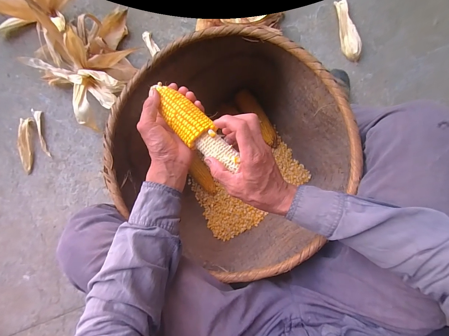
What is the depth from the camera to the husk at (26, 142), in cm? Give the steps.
Opposite edges: (27, 118), (27, 174)
True span across the line of sight: about 21.5 cm
Apparent span = 174 - 118 = 56 px
Focal length: about 220 px
Distance from the camera = focal length * true span / apparent span = 220 * 21.5 / 56 = 84.5 cm
